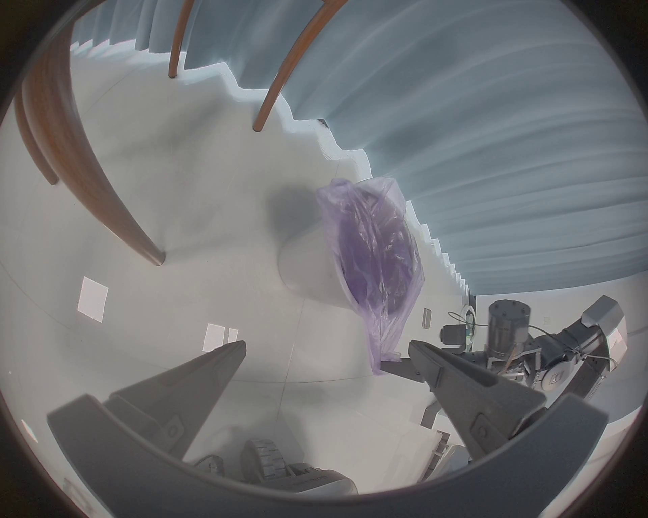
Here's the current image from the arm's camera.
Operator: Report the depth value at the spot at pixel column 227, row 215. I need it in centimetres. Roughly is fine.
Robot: 37 cm
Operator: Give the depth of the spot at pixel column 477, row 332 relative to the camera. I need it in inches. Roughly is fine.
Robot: 60 in
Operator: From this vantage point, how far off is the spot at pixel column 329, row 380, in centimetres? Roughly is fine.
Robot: 46 cm
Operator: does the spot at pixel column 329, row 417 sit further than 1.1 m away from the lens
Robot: no
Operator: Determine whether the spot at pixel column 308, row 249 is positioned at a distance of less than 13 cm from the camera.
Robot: no
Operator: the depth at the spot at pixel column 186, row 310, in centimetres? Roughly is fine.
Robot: 29 cm
